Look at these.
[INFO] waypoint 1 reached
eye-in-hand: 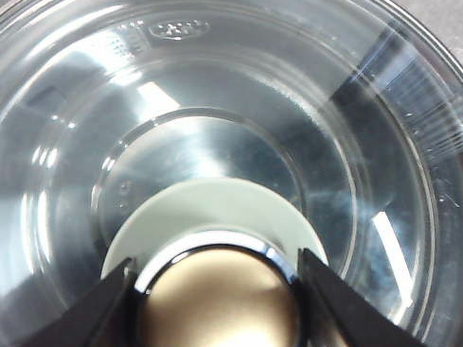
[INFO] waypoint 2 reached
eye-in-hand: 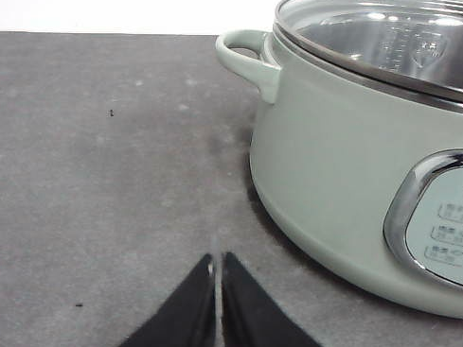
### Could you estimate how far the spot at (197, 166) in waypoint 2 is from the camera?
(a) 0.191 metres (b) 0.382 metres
(b)

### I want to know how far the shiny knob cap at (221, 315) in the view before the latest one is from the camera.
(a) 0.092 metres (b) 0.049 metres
(a)

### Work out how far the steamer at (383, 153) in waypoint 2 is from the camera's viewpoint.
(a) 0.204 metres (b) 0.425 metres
(a)

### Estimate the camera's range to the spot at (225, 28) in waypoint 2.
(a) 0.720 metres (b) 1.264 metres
(a)

